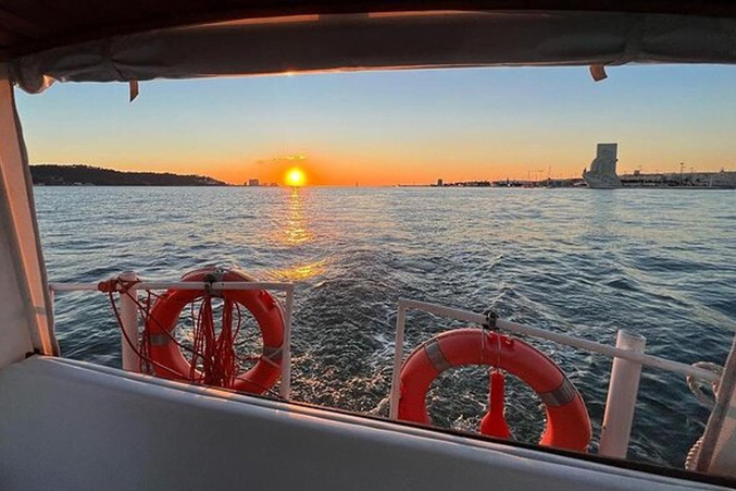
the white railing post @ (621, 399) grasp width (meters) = 0.10
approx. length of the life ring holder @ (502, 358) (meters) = 0.74
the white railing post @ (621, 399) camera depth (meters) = 1.67
